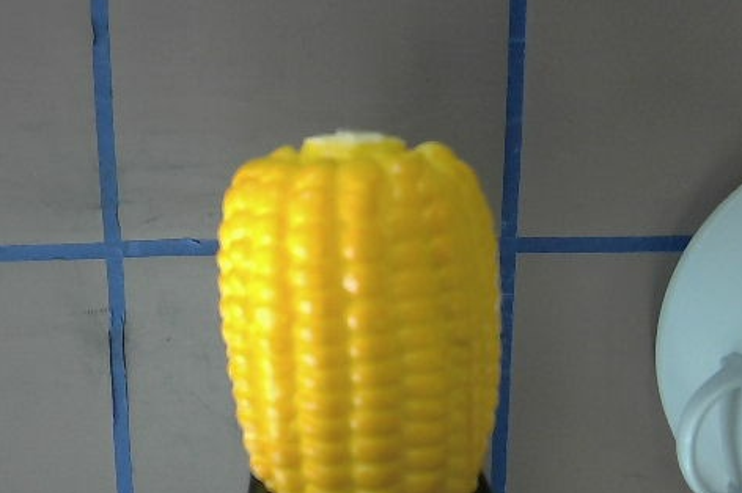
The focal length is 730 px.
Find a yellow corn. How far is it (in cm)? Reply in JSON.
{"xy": [357, 253], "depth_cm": 11.4}
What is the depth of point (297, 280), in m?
0.116
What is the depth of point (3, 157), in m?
0.432
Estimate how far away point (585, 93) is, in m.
0.425
